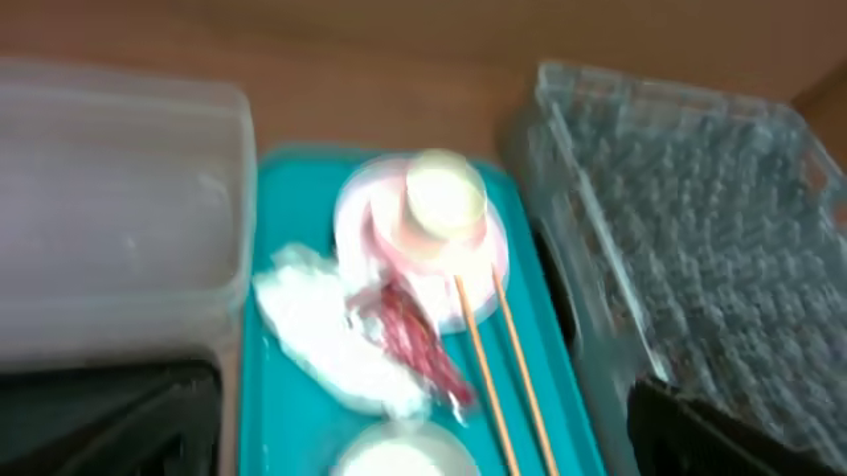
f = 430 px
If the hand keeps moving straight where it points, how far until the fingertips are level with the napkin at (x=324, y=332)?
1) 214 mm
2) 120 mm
1
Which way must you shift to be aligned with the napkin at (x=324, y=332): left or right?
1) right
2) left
2
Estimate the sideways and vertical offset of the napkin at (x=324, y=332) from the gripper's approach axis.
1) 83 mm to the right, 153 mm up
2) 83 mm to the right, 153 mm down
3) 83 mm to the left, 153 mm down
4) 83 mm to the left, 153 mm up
3
